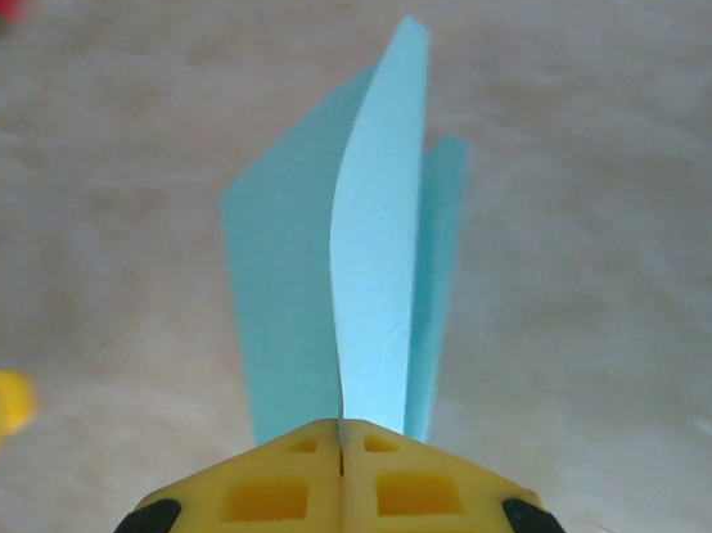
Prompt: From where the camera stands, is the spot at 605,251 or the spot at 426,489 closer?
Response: spot at 426,489

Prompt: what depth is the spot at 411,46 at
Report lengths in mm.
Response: 196

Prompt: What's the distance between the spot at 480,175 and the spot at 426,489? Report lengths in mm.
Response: 133

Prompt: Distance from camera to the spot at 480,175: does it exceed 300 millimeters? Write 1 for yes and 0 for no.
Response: 0

